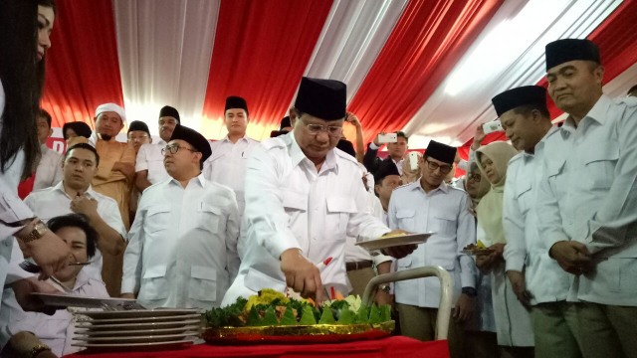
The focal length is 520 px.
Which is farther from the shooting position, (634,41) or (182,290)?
(634,41)

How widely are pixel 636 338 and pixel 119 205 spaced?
11.1ft

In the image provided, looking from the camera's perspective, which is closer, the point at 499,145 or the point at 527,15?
the point at 499,145

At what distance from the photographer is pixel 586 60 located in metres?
2.39

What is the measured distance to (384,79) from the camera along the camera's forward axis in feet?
20.5

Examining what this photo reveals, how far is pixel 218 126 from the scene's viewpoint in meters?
6.77

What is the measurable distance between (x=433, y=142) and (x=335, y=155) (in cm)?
151

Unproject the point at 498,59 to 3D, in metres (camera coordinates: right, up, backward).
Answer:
(2.04, 1.36, -5.97)

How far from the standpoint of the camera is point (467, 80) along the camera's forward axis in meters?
6.36

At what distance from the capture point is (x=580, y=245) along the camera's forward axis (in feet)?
6.76

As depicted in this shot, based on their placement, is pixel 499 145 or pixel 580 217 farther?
pixel 499 145

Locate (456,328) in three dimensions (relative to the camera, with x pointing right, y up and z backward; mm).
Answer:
(853, -927, -3246)

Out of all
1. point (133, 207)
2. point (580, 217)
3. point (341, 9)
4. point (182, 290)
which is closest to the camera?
point (580, 217)

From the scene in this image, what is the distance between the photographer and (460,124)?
7477mm

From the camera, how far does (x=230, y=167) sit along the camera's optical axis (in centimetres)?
427

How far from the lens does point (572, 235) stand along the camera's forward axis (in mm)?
2211

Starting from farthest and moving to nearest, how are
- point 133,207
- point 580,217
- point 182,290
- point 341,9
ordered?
1. point 341,9
2. point 133,207
3. point 182,290
4. point 580,217

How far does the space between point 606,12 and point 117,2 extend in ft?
15.2

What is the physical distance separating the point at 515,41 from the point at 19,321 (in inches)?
207

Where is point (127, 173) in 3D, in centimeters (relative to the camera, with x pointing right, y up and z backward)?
(-150, 4, -412)

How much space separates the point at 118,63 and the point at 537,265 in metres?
4.82

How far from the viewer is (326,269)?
2.15 meters

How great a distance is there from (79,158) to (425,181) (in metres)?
2.34
